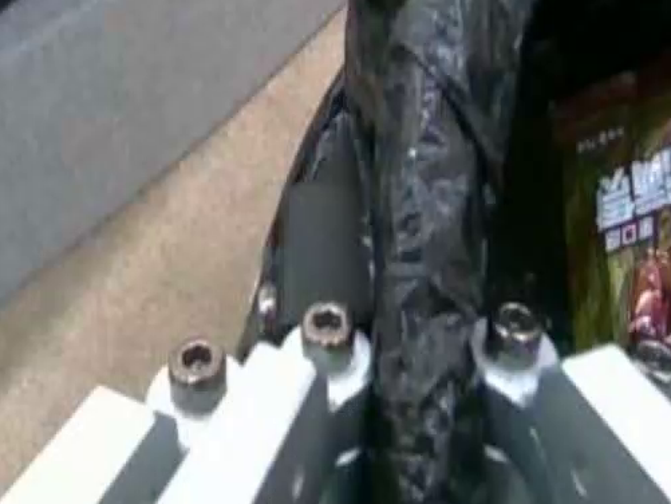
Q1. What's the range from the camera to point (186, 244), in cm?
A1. 58.0 centimeters

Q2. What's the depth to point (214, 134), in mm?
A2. 637 millimeters

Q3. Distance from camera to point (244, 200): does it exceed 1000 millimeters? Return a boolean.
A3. false

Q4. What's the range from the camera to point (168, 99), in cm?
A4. 56.8 centimeters

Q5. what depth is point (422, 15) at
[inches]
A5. 4.3 inches

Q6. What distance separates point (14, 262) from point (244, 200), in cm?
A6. 19.8 centimeters

